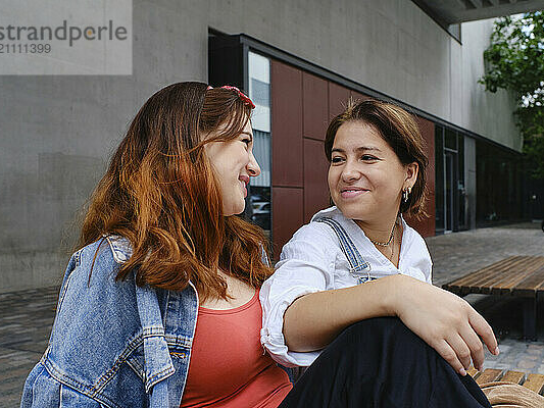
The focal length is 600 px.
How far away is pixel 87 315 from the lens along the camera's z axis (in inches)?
45.3

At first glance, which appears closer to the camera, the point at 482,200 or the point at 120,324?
the point at 120,324

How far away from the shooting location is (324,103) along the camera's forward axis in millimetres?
11278

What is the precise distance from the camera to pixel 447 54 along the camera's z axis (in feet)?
64.0

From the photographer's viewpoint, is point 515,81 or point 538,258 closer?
point 538,258

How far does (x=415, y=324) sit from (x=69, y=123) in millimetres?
6805

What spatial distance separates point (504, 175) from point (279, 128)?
20575mm

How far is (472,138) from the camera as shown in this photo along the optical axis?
22313mm

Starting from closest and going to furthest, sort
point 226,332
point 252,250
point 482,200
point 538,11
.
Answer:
point 226,332
point 252,250
point 538,11
point 482,200

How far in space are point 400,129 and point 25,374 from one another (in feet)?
9.65

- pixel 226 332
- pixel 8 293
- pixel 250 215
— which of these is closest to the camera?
pixel 226 332

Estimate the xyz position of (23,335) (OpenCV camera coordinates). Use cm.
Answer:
(-193, 102, 469)

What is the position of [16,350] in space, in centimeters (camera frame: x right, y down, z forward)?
(-178, 102, 421)

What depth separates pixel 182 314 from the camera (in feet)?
4.17

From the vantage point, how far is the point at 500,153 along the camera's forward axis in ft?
87.3

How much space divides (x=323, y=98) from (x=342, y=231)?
9724 millimetres

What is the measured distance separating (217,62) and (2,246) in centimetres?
420

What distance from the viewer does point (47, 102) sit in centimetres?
705

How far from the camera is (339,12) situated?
12558mm

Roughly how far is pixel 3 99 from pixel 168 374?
630 cm

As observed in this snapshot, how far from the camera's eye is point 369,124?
1.76 meters

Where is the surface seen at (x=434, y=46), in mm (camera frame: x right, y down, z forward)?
(4995, -4853, 18304)

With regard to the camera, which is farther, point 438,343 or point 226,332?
point 226,332
